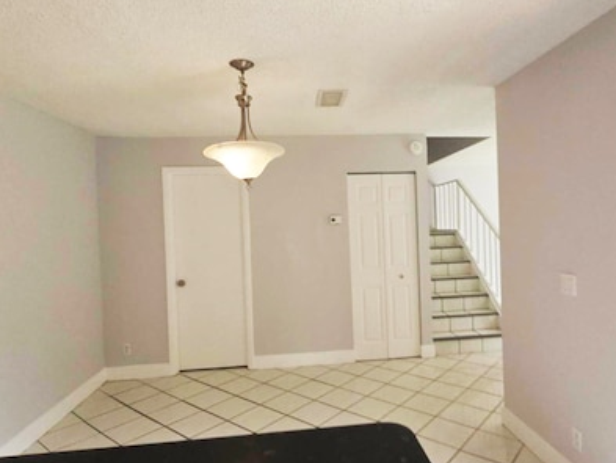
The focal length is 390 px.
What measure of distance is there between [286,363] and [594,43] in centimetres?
366

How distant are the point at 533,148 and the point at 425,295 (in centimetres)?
224

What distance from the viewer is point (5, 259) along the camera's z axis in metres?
2.74

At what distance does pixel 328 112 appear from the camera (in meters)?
3.22

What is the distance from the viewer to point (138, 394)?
362 cm

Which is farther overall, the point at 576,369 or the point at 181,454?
the point at 576,369

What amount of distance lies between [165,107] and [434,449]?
310 cm

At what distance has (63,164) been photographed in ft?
11.3

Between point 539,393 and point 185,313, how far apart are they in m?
3.26

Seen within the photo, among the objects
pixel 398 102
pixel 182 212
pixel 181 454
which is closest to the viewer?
pixel 181 454

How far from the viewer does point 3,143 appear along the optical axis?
9.06 feet

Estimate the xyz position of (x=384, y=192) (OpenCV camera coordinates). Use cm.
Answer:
(87, -43, 416)

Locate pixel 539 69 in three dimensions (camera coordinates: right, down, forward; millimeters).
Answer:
(1370, -944, 2140)

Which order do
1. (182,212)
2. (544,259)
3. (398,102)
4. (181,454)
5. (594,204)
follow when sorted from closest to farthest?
(181,454), (594,204), (544,259), (398,102), (182,212)

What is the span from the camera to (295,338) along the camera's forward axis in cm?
411

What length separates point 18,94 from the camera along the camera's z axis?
2.78 meters

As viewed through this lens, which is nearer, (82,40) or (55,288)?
(82,40)

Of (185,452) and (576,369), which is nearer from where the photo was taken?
(185,452)

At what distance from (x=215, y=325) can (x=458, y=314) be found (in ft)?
9.21

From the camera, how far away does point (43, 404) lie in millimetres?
3052

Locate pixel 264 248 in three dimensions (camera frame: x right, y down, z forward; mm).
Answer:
(-426, 180, 4098)

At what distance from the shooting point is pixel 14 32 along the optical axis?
191 centimetres

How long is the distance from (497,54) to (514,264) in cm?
132
